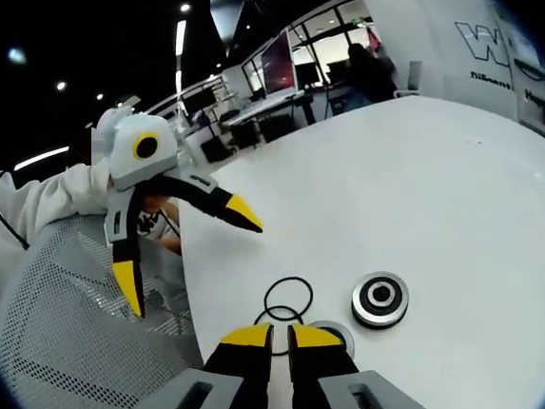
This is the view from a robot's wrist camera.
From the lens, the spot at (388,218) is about 18.9 cm away.
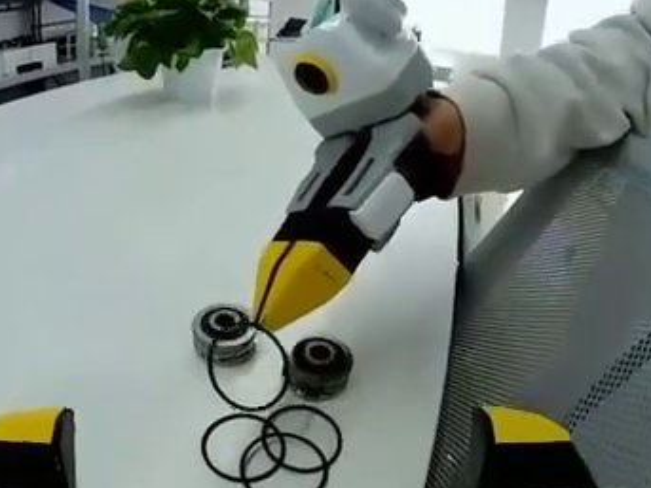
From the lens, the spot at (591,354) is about 18.8 cm away.
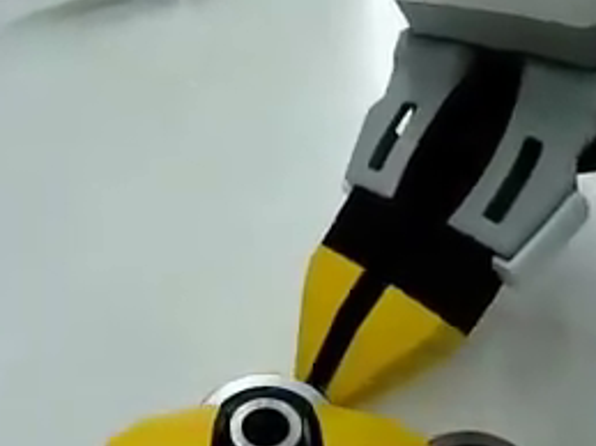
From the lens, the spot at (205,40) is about 49.2 cm away.
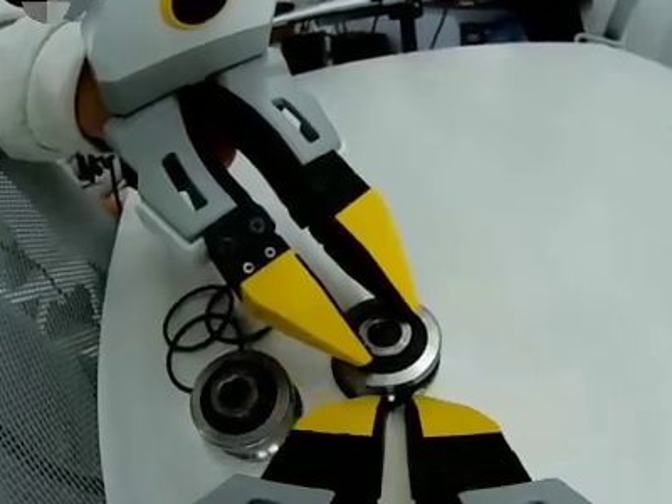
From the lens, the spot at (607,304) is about 13.3 cm away.
